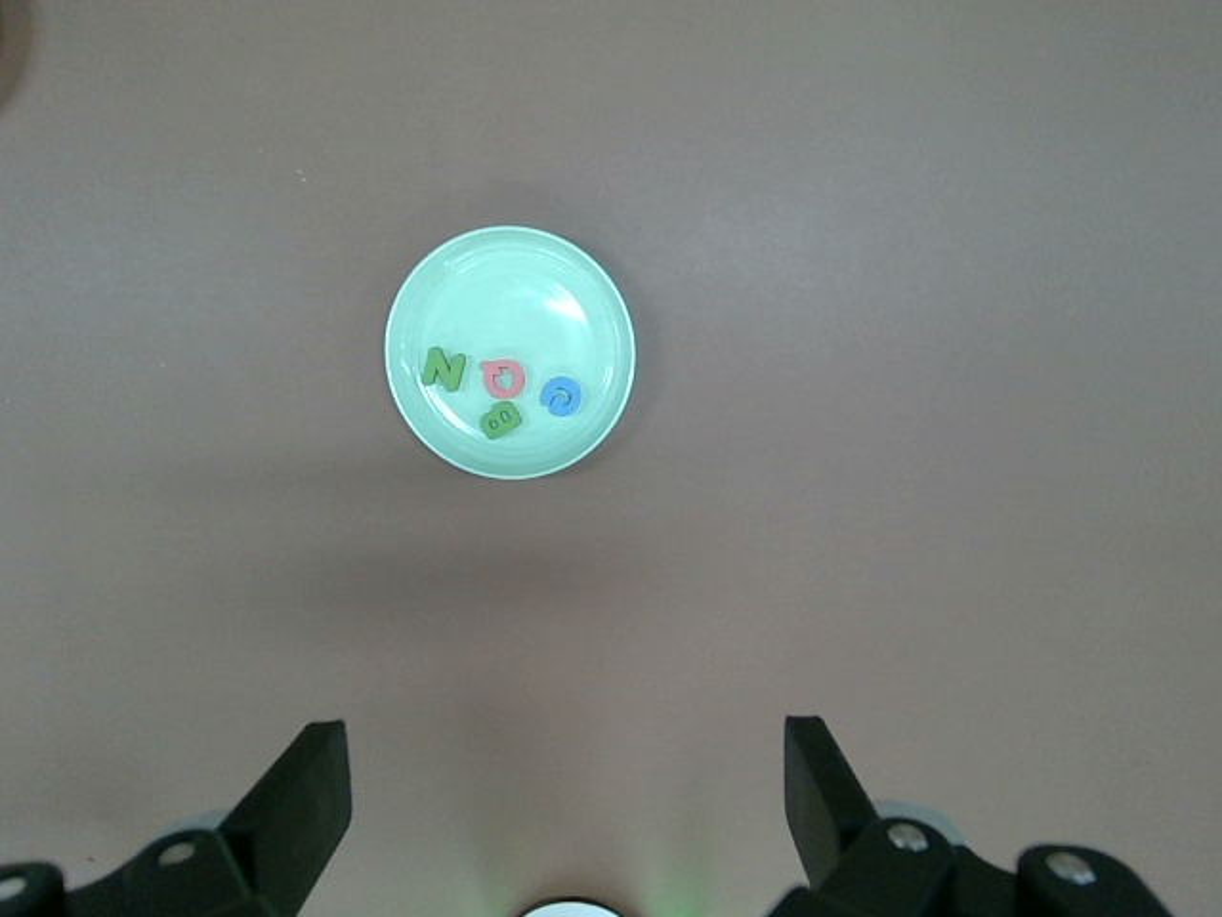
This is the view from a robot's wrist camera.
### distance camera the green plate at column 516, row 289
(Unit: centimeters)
59.7 centimeters.

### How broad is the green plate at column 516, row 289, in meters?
0.199 meters.

